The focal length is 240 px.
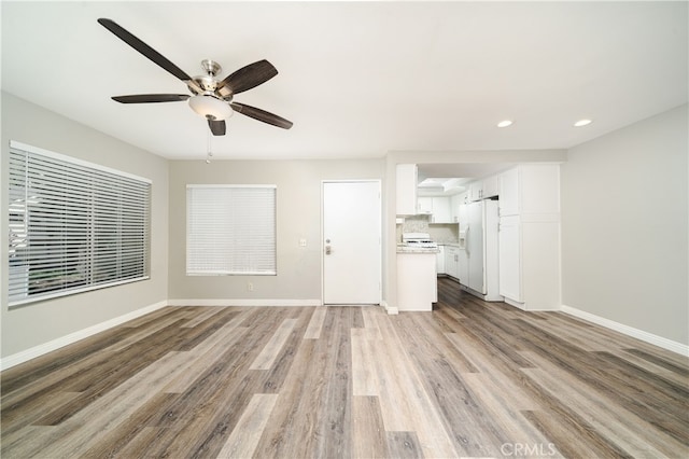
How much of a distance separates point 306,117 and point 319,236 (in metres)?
1.95

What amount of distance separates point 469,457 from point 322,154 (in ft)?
11.8

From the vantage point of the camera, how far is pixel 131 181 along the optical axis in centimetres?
339

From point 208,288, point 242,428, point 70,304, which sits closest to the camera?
point 242,428

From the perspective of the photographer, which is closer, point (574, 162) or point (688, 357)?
point (688, 357)

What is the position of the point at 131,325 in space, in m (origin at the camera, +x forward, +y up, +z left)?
(3.06, -1.24, 2.74)

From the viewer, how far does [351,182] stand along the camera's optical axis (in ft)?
13.1

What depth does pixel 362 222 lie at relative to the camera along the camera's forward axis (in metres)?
3.99

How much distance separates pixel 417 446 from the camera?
4.24 feet

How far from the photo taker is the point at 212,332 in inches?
112

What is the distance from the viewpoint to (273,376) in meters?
1.94

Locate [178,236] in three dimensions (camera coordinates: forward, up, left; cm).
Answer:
(400, -12, 281)

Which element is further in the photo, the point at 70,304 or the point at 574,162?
the point at 574,162

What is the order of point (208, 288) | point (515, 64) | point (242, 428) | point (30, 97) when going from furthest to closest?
point (208, 288) > point (30, 97) > point (515, 64) > point (242, 428)

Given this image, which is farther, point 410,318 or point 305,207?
point 305,207

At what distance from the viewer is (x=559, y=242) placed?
11.8 feet

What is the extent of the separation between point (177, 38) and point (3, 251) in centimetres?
249

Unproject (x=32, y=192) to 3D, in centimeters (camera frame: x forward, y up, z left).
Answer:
(230, 36, 302)

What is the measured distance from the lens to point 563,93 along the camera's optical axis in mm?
2092

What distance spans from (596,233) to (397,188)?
103 inches

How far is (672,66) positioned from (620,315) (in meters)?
2.59

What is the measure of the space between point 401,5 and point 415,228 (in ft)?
13.4

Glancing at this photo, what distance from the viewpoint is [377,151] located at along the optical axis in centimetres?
361
